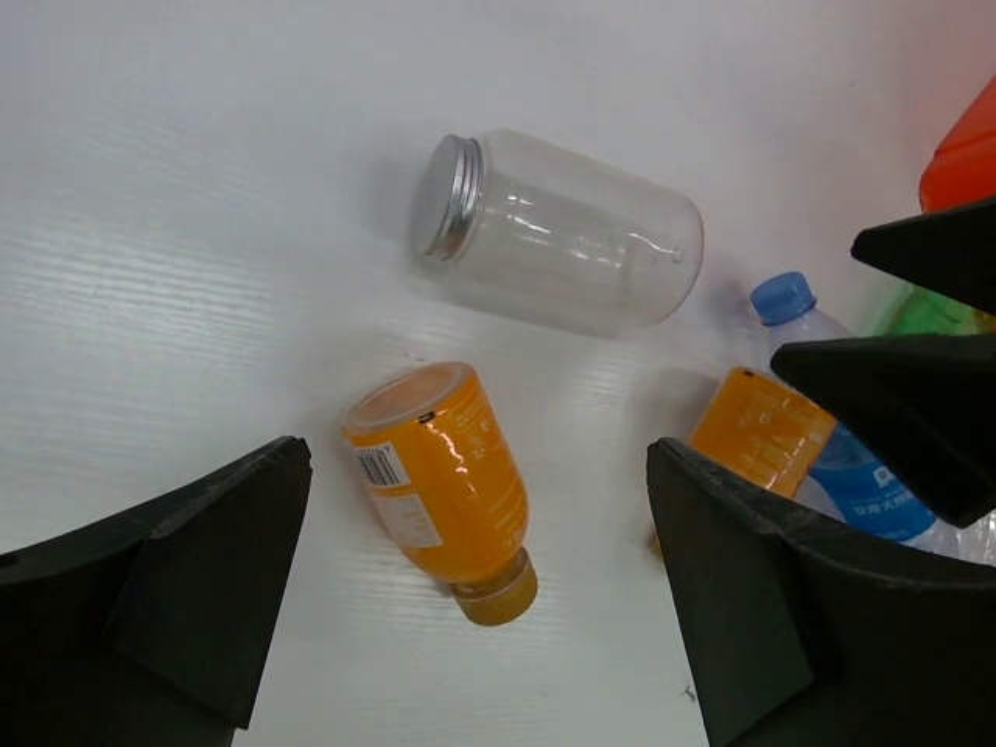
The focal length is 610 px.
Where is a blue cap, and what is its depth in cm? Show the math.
Pixel: (783, 296)
Edges: (772, 277), (793, 319)
Size in pixels = √((793 - 772)² + (319 - 277)²) = 47 px
Physical size ≈ 2.7 cm
Depth = focal length × physical size / size in pixels = 610 × 2.7 / 47 = 35.0 cm
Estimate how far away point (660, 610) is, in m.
0.36
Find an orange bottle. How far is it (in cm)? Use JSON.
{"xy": [438, 466], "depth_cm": 23.2}
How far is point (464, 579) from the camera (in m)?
0.25
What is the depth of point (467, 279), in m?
0.30
